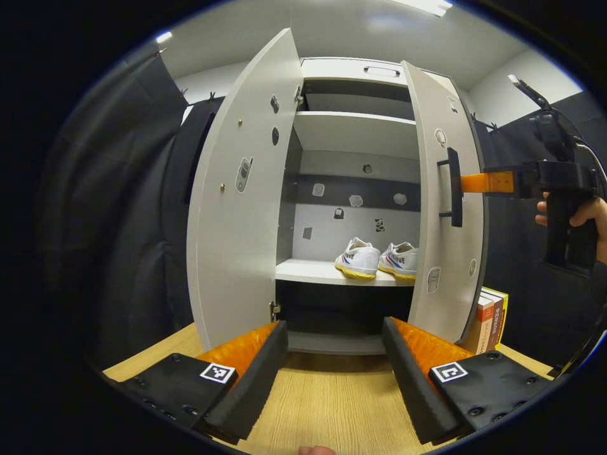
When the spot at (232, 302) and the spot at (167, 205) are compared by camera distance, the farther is the spot at (167, 205).
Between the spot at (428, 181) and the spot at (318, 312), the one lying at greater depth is the spot at (318, 312).
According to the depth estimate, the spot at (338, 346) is 41.1 centimeters from the camera.
